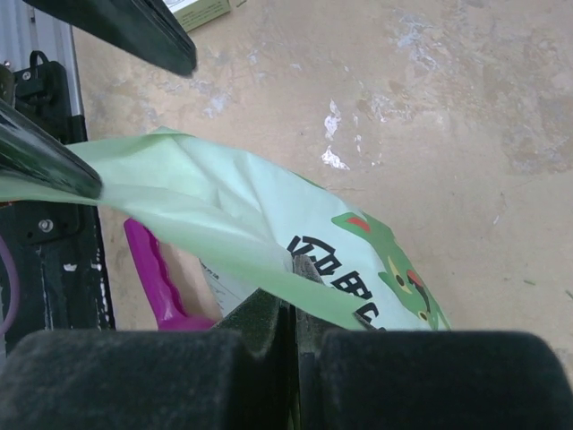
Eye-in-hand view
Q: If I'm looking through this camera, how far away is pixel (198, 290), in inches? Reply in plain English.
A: From where the picture was taken, pixel (198, 290) is about 14.9 in away.
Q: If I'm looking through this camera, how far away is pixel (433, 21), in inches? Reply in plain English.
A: From where the picture was taken, pixel (433, 21) is about 15.3 in away.
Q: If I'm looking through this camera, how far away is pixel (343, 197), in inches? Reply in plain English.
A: From where the picture was taken, pixel (343, 197) is about 14.6 in away.
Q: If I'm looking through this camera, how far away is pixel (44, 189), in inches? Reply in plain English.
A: From where the picture was taken, pixel (44, 189) is about 4.6 in away.
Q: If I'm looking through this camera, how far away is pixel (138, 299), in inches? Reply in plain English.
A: From where the picture was taken, pixel (138, 299) is about 15.2 in away.
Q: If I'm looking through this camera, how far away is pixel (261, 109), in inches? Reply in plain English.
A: From where the picture was taken, pixel (261, 109) is about 15.8 in away.
